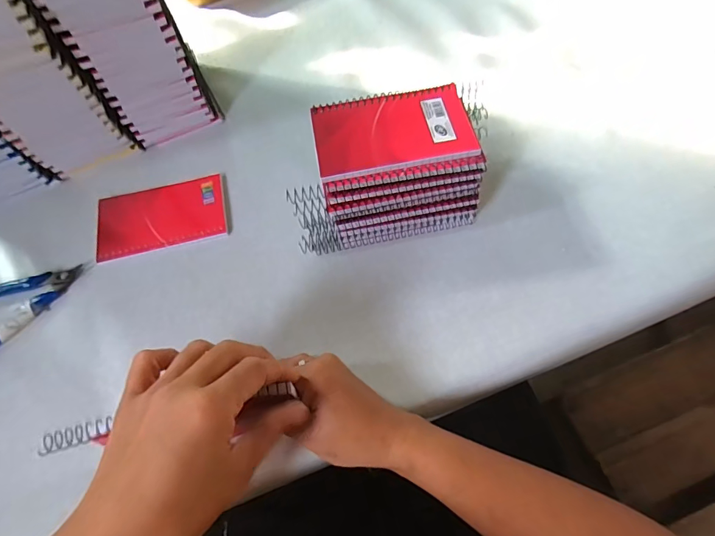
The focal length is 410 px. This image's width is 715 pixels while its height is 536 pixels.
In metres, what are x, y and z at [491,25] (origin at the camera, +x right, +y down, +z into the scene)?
(0.172, -0.313, 0.535)

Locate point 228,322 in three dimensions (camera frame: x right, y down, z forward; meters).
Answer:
(-0.115, 0.048, 0.369)

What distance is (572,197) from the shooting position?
1.346 ft

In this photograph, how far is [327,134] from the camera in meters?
0.344

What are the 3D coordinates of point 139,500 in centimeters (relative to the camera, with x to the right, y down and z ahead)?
(-10.0, 10.6, 19.0)

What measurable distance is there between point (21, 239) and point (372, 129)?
385mm

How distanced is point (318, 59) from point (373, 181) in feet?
0.951

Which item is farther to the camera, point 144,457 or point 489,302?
point 489,302

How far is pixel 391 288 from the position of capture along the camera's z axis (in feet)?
1.235

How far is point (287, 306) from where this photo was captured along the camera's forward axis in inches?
14.79

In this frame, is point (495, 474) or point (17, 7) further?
point (17, 7)

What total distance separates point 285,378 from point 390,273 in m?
0.156

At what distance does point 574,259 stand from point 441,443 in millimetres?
209

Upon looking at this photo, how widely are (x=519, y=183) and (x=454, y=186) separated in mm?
114

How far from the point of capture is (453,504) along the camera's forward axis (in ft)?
0.914

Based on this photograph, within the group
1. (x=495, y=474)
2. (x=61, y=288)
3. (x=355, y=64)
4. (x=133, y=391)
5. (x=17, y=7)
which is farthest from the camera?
(x=355, y=64)

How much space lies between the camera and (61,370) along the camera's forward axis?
36.5 centimetres

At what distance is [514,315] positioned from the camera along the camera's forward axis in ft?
1.181

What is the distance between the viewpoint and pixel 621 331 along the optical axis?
353mm

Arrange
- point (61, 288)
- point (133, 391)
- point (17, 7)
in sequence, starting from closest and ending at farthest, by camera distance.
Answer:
1. point (133, 391)
2. point (17, 7)
3. point (61, 288)

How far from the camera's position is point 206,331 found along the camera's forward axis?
36.4cm

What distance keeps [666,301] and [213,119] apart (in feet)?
1.639

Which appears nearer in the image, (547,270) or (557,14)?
(547,270)
